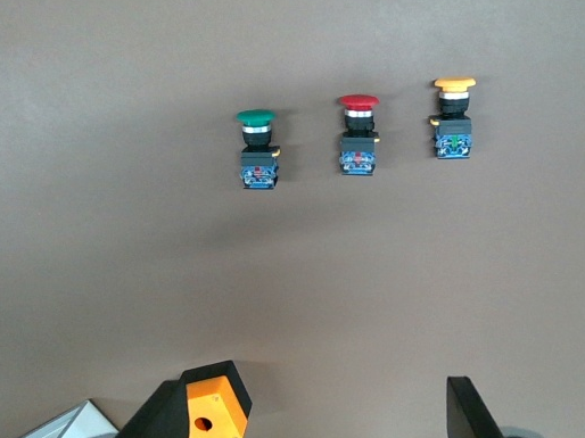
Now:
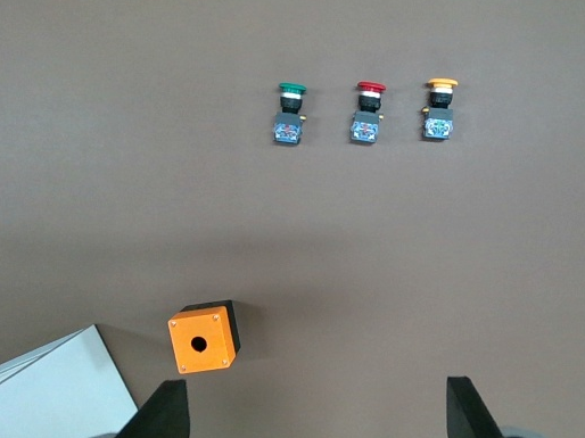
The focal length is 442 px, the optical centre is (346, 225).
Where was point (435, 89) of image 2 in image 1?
[445, 94]
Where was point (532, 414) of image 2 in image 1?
[580, 432]
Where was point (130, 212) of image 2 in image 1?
[94, 282]
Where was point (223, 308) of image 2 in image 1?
[224, 379]
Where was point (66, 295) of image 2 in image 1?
[50, 374]
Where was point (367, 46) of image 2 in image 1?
[346, 42]
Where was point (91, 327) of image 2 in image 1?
[87, 403]
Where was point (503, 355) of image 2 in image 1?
[547, 381]
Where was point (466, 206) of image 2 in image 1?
[495, 229]
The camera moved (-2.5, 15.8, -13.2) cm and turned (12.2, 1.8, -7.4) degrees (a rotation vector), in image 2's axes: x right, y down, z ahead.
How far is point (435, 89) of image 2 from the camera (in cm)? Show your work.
Same point in image 1: (445, 94)
Lens distortion: small
Without the rotation = (445, 94) rotated by (-12.2, -1.8, 7.4) degrees = (437, 204)
Disparity in y = 204 - 89 = 115 px
Pixels from centre = 204 - 225 = -21 px
Depth = (focal length * move down - pixels from centre * move ahead) / disparity = (442 * 15.8 - (-21) * (-13.2)) / 115 = (6983.6 - 277.2) / 115 = 6706.4 / 115 = 58.3 cm
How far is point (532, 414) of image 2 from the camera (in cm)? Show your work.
Same point in image 1: (580, 432)
Lens distortion: small
Without the rotation = (580, 432) rotated by (-12.2, -1.8, 7.4) degrees = (556, 590)
Disparity in y = 590 - 414 = 176 px
Pixels from centre = 590 - 225 = 365 px
Depth = (focal length * move down - pixels from centre * move ahead) / disparity = (442 * 15.8 - 365 * (-13.2)) / 176 = (6983.6 - (-4818)) / 176 = 11801.6 / 176 = 67.1 cm
